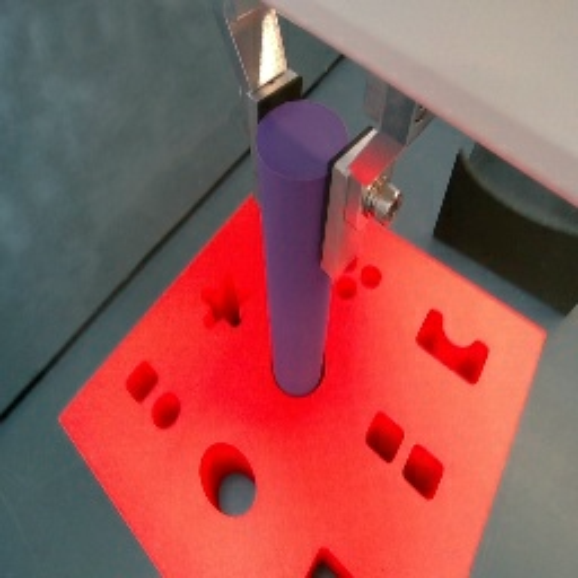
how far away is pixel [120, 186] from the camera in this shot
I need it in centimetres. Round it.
About 33 cm from the camera.
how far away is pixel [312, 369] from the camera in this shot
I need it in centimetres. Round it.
About 20 cm from the camera.
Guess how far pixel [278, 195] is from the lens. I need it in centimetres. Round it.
Roughly 12 cm from the viewpoint.
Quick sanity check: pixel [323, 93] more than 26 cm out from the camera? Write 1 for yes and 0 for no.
1
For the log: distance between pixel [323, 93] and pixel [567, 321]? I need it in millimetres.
My estimate is 326 mm.
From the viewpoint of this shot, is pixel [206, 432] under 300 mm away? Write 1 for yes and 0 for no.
1
